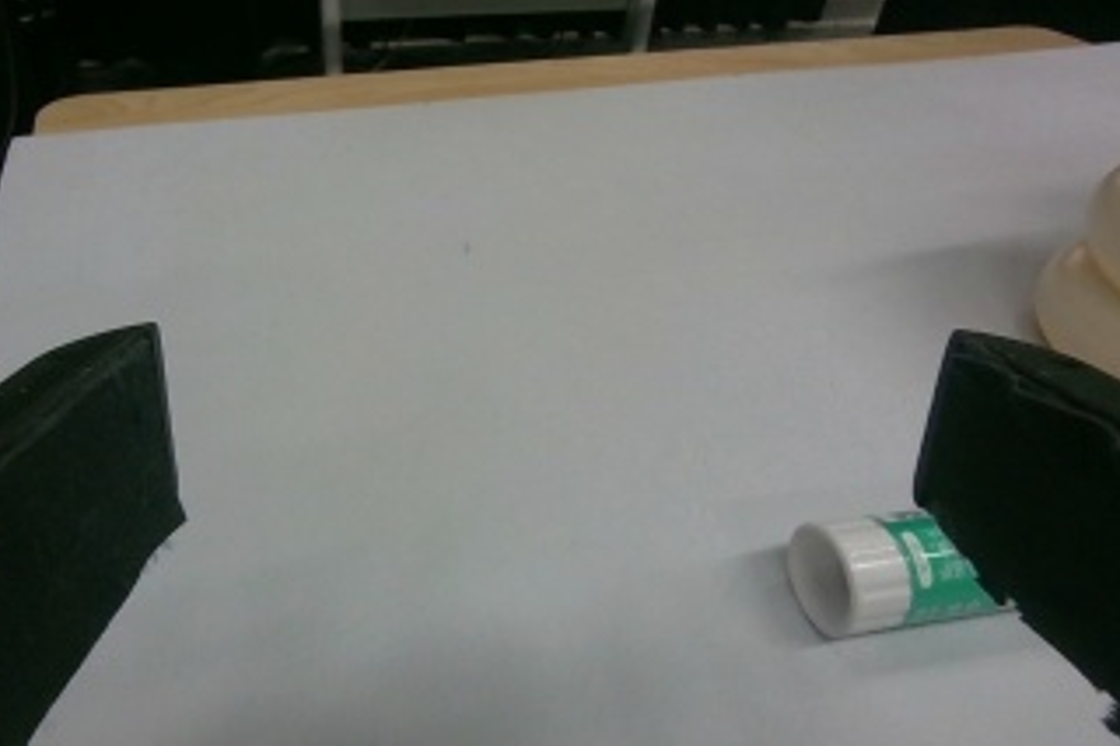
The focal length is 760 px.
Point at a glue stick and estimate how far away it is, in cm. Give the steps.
Position in the image: (883, 576)
Edge pixels: (885, 515), (903, 625)
Size in pixels = √((903 − 885)² + (625 − 515)²) = 111 px
Real size ≈ 2.4 cm
Depth = focal length × real size ÷ size in pixels = 760 × 2.4 ÷ 111 = 16.4 cm
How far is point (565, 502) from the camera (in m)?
0.21
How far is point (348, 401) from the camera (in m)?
0.23
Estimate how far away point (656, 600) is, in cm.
18.6
